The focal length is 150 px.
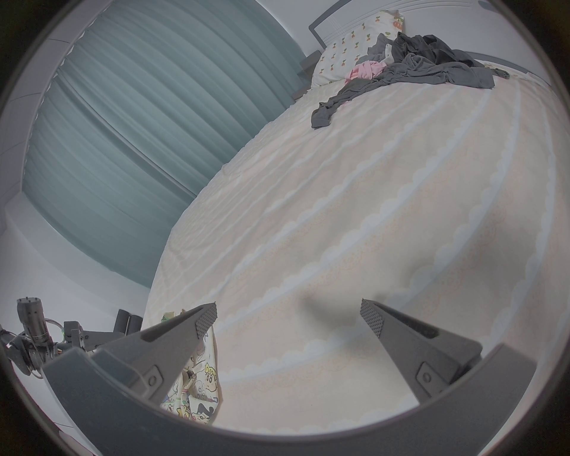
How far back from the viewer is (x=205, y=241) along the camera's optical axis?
44.3 cm

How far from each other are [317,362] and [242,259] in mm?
196

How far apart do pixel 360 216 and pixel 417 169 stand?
0.096 metres

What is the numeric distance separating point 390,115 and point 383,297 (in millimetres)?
330

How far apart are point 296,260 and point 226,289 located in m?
0.145

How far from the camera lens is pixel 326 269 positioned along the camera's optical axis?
16.0cm

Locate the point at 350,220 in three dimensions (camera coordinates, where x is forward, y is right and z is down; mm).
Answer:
(172, 78, -9)

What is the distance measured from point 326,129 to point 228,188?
16.85 inches

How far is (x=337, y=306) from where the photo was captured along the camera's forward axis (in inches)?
5.17

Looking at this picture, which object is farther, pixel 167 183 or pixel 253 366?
pixel 167 183

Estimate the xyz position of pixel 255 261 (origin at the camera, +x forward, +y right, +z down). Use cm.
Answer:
(23.8, -4.6, 5.1)

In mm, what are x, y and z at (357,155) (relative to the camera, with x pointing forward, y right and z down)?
(222, 119, -119)

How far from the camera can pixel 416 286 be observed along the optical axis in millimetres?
97

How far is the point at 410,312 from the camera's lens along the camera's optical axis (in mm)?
90

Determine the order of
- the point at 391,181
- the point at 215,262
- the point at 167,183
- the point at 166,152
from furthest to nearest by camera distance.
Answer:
1. the point at 167,183
2. the point at 166,152
3. the point at 215,262
4. the point at 391,181

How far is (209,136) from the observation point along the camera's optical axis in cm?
113.1

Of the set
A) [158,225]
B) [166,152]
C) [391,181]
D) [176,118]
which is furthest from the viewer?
[158,225]

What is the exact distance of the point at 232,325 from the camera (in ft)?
0.634

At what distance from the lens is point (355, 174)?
0.669 feet

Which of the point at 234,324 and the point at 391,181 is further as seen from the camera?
the point at 234,324

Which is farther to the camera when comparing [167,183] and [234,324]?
[167,183]

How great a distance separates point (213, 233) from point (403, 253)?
449 millimetres

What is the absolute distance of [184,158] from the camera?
3.786ft
